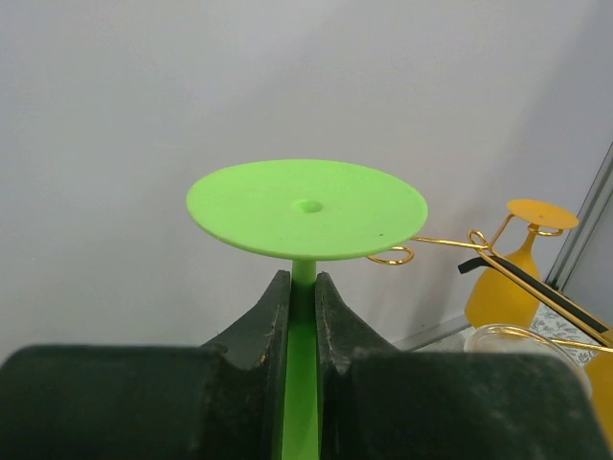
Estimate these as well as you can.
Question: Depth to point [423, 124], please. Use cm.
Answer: 42.4cm from the camera.

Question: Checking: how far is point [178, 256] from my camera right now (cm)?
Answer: Maybe 36.5cm.

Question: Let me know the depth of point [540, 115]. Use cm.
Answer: Maybe 51.7cm.

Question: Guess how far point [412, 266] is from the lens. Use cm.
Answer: Somewhere near 55.2cm.

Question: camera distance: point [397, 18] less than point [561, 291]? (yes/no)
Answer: Yes.

